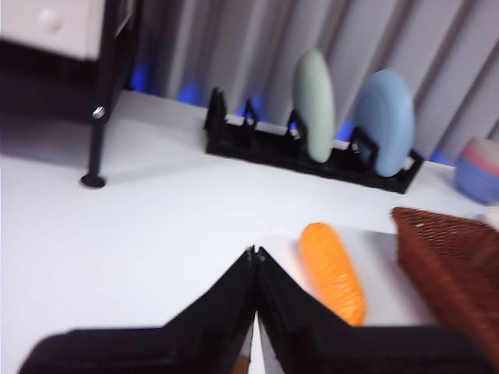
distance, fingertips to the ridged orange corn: 25.4 cm.
